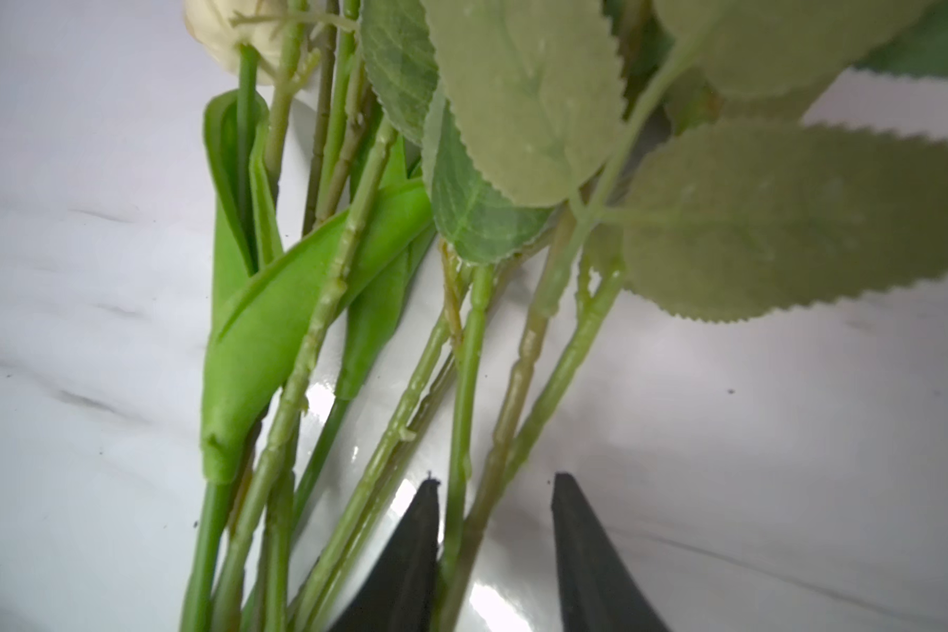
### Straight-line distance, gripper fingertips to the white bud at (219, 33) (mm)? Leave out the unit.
159

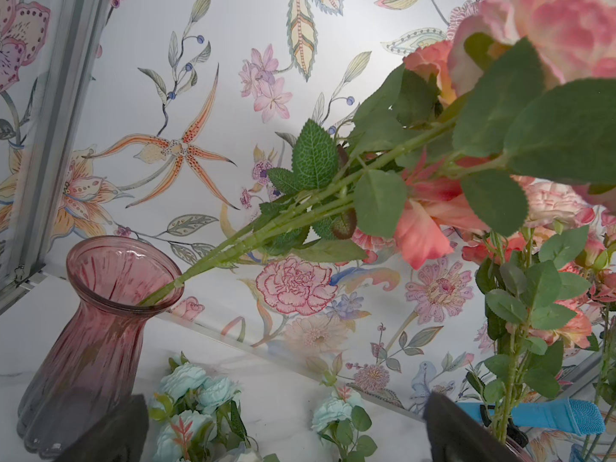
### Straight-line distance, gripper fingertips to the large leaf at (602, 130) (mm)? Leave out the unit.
144

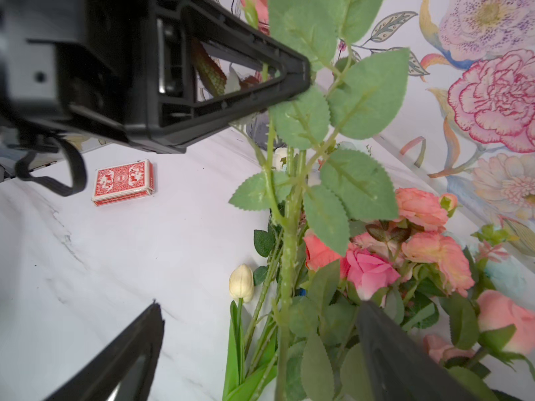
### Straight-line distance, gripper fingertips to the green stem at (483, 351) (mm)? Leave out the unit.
289

